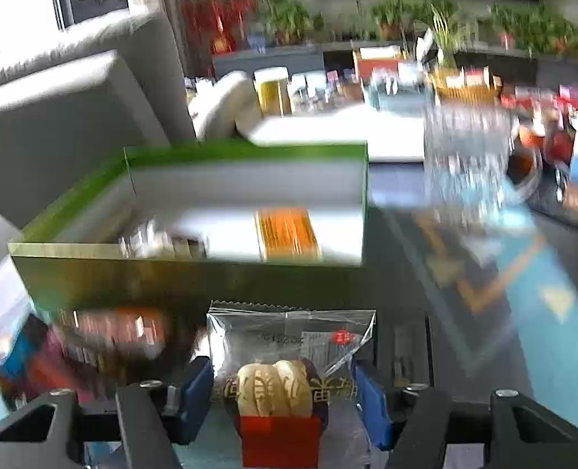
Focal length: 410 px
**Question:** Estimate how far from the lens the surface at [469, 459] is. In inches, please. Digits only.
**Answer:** 7.0

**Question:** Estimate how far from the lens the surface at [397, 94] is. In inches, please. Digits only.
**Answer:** 37.4

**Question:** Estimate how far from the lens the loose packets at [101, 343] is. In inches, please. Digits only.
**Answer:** 8.8

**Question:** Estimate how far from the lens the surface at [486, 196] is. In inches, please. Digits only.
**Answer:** 13.7

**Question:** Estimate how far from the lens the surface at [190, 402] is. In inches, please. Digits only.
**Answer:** 3.9

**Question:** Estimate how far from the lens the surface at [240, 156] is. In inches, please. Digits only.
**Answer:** 16.6

